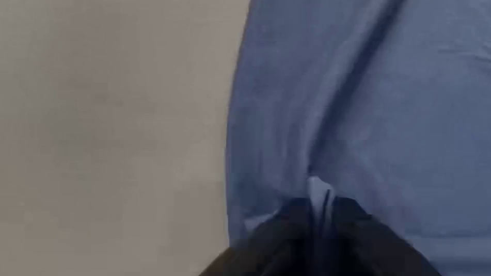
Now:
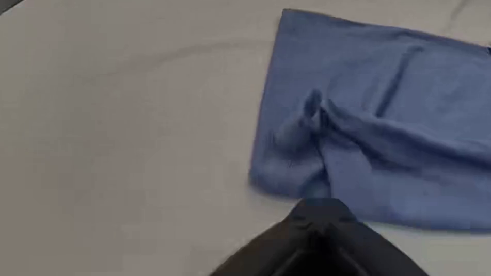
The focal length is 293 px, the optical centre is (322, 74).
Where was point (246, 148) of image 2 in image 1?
[238, 16]
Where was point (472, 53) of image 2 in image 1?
out of view
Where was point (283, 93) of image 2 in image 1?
out of view
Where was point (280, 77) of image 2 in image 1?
out of view
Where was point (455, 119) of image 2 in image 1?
[485, 2]
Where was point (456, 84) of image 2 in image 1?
out of view
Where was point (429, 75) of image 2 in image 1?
out of view
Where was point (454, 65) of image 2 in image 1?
out of view
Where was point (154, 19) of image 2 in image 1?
out of view
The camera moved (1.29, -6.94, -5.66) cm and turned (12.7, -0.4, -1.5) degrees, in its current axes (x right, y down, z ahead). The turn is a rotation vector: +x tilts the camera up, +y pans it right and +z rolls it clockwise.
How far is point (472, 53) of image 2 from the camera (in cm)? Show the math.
In image 1: out of view, so can't triangulate
Depth by eye: about 51.8 cm
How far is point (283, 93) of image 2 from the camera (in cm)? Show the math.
In image 1: out of view, so can't triangulate
Depth by eye: about 34.5 cm
